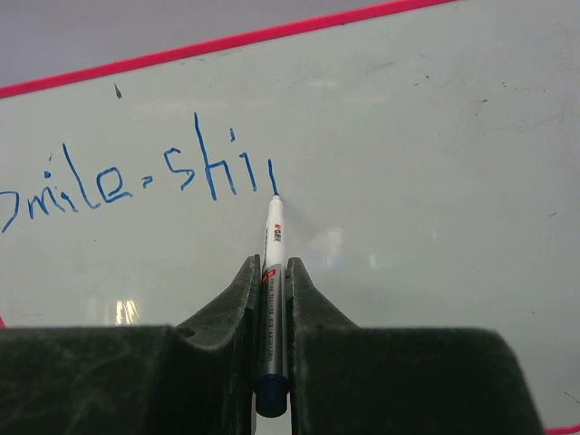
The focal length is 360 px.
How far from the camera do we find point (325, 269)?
212mm

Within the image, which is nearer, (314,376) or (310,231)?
(314,376)

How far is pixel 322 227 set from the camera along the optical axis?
0.669 ft

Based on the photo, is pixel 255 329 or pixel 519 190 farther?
pixel 519 190

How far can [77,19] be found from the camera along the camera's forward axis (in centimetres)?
40.8

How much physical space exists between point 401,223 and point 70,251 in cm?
20.3

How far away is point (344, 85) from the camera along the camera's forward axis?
0.602 feet

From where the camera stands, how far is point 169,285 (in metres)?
0.23

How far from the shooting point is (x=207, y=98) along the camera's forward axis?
0.621 feet

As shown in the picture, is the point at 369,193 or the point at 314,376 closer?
the point at 314,376

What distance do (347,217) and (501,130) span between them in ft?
0.30

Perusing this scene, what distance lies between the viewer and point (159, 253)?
8.61 inches

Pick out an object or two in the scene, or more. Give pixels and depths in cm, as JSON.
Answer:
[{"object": "marker", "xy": [274, 222], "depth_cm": 16.9}]

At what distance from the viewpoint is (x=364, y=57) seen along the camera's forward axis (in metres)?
0.18

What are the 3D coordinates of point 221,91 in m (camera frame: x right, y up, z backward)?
(-0.038, 0.068, -0.188)

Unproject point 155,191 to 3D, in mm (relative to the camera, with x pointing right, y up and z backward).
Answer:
(-80, 17, -205)

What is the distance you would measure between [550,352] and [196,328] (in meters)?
0.24

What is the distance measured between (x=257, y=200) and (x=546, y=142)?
158 mm
